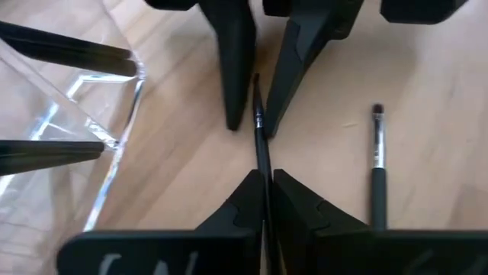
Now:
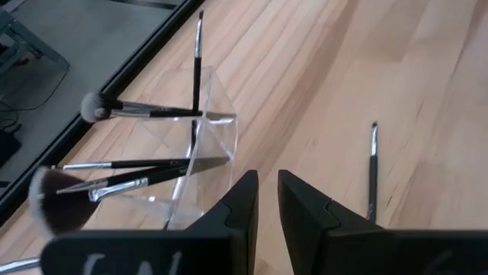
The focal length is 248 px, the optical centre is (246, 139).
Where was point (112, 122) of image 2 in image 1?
out of view
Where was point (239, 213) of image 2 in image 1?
on the gripper
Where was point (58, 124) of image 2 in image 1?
out of view
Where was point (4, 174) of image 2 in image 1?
out of view
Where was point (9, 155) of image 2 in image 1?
out of view
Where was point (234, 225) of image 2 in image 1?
on the gripper
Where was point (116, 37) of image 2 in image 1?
out of view
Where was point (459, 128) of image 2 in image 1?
out of view
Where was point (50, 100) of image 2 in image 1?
out of view
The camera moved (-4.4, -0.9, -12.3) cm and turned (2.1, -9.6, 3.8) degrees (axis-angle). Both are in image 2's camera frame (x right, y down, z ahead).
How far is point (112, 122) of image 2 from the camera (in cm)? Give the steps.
In image 1: out of view, so can't triangulate
Estimated depth: about 35.0 cm
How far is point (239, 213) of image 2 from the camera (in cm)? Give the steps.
In image 1: it moves with the camera, so can't triangulate
Estimated depth: about 6.7 cm
